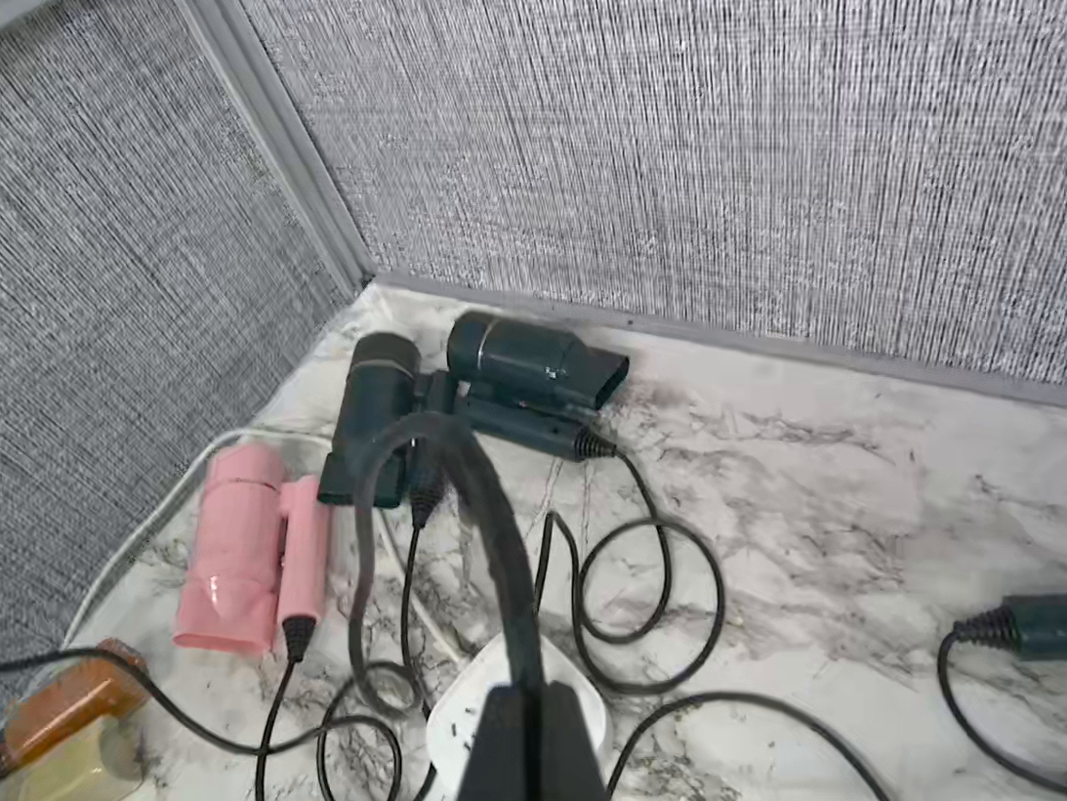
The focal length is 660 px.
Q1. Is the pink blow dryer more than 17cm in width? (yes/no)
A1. No.

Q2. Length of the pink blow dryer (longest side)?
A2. Estimated 15.5cm.

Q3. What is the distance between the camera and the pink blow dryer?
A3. It's roughly 50.7cm from the lens.

